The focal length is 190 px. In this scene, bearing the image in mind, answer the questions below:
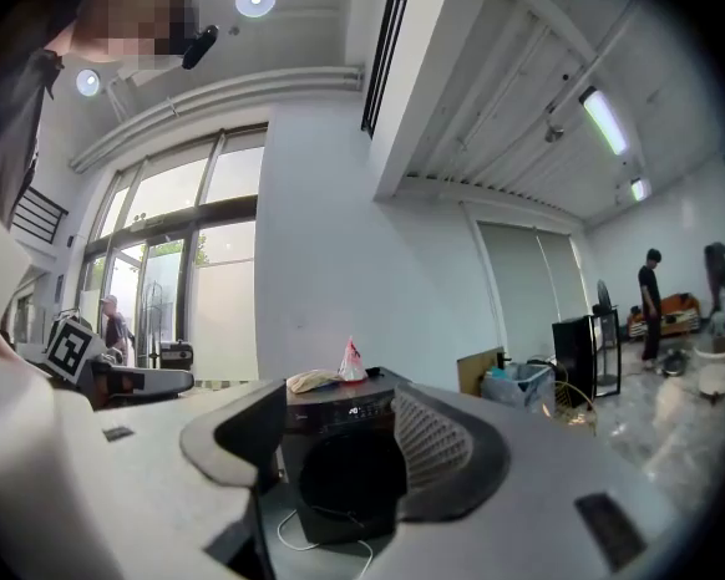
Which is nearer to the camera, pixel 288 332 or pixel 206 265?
pixel 288 332

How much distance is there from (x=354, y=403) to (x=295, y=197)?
5.931 feet

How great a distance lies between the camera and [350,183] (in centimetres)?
182.0

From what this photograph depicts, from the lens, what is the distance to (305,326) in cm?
142.8

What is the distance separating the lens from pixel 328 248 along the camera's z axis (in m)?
1.608

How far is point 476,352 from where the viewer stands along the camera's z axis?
5.462ft

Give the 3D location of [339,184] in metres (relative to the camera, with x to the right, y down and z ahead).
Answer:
(-0.224, -1.098, 1.791)

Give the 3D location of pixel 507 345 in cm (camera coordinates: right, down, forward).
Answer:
(160.2, 59.7, 176.5)

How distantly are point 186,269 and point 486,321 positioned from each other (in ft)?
10.803

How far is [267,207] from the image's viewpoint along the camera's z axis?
1.591 metres

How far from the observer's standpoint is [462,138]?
4.549ft

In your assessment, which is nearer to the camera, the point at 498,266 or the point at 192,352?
the point at 192,352

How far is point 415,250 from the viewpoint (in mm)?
1775

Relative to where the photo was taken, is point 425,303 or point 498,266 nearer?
point 425,303

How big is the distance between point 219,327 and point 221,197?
1658 millimetres

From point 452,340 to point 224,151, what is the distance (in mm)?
4010

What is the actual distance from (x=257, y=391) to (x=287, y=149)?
8.437ft

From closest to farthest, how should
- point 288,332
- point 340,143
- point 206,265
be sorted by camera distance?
point 288,332 < point 206,265 < point 340,143

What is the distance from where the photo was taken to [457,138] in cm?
139.1

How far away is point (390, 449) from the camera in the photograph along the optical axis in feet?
2.122

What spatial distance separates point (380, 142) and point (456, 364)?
2090 mm

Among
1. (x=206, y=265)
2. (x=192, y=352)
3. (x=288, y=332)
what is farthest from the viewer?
(x=206, y=265)

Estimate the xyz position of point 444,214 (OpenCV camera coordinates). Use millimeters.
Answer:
(929, -846, 1971)
